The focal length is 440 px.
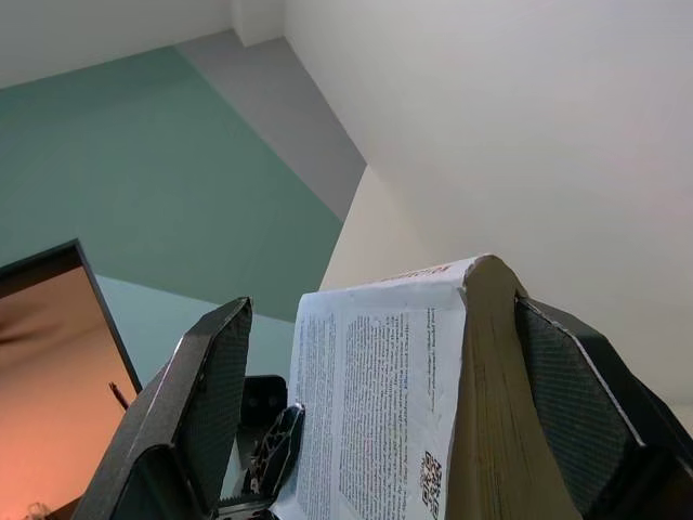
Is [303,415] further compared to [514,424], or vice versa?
[303,415]

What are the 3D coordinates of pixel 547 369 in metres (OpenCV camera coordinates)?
(0.041, 0.023, 0.089)

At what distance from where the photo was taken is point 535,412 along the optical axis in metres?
0.098

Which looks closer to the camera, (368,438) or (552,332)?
(552,332)

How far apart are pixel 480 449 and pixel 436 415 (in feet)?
0.052

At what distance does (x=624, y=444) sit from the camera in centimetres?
6.6

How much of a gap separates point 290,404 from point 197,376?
0.179 meters

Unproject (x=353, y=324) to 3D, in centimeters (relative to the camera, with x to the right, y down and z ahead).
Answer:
(0.3, 2.9, 18.5)

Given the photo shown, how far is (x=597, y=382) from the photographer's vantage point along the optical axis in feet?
0.243

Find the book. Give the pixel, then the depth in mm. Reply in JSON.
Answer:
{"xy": [389, 412], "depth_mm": 139}

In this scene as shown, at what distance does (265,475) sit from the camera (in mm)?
233

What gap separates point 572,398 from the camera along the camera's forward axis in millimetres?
80

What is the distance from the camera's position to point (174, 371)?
0.076 meters

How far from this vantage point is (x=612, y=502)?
70 mm

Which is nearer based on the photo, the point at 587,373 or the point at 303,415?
the point at 587,373

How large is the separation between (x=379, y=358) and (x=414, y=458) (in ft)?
0.129

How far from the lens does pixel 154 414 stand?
0.068m

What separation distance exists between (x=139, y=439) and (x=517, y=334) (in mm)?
81
